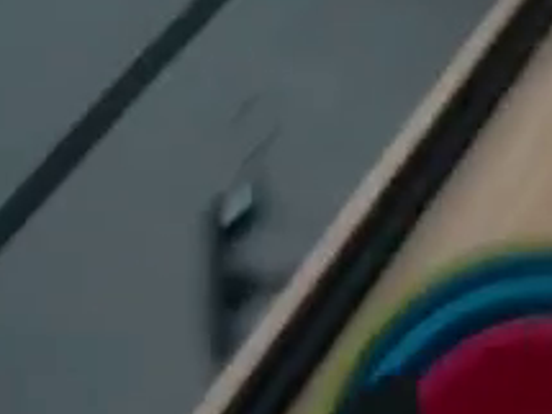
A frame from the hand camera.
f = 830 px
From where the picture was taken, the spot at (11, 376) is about 1.52 metres away.
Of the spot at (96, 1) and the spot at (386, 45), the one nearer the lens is the spot at (386, 45).
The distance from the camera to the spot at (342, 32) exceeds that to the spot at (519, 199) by 1.35 metres.
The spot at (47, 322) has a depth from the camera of 1.57 metres.
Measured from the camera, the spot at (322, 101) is 1.69 metres away.
